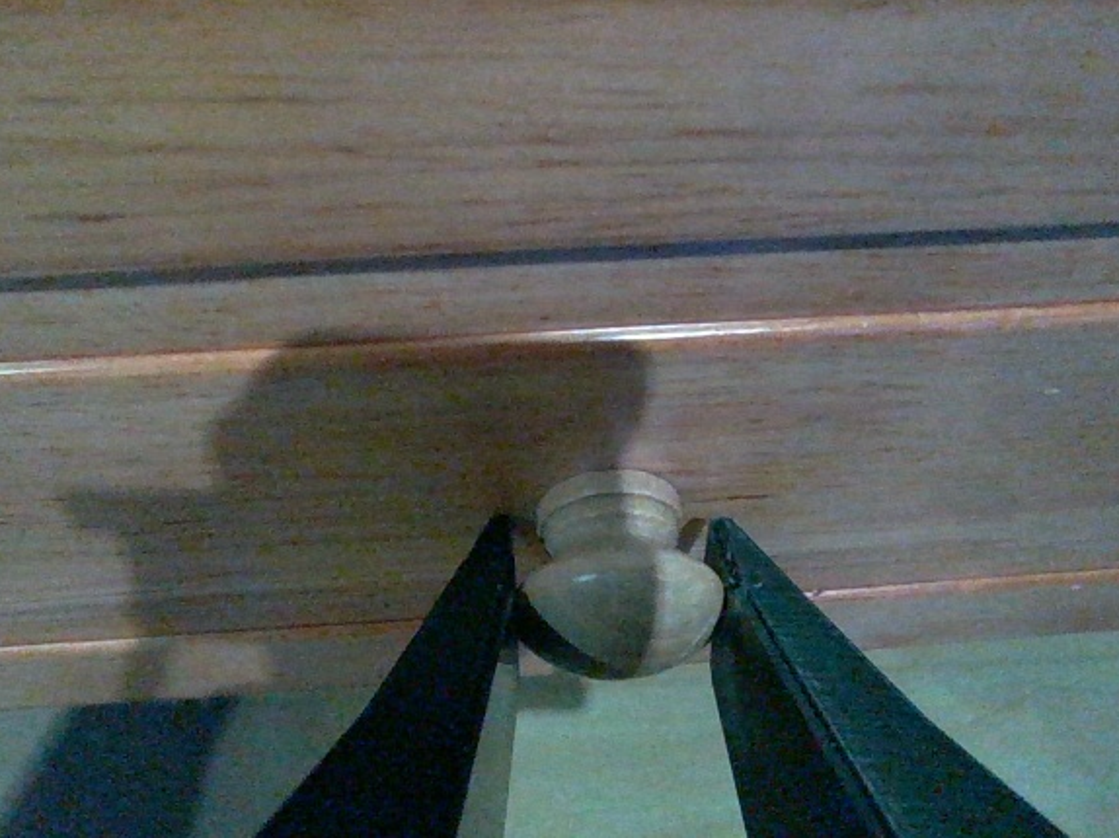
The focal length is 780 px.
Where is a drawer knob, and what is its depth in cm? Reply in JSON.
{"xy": [618, 593], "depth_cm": 8.3}
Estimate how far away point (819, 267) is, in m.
0.07
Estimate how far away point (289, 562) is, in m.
0.10
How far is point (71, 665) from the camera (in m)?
0.12
